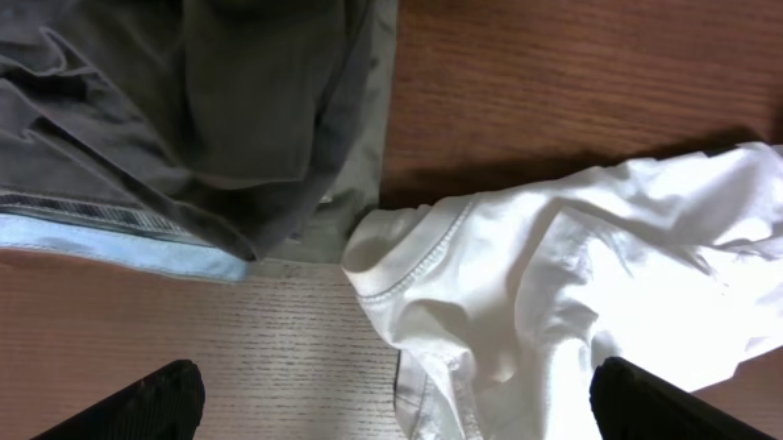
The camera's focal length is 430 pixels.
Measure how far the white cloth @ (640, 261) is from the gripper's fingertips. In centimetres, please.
About 16.3 cm
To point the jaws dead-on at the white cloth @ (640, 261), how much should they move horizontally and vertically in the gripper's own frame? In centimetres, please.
Right 11.7 cm and down 3.2 cm
